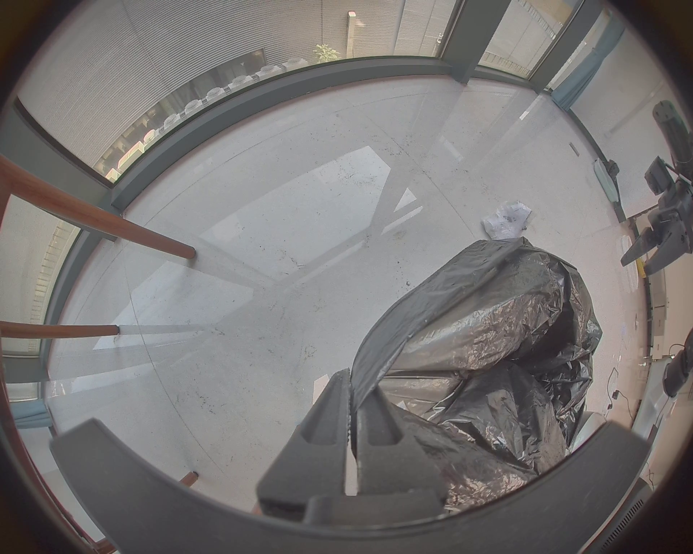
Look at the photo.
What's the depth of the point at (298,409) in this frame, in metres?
0.303 m
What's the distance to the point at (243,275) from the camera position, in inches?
13.3 in
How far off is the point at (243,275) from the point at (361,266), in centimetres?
23.2 cm
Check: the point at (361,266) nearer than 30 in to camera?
yes
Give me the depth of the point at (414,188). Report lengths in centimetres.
39.5 cm
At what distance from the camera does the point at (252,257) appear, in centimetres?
34.6 cm
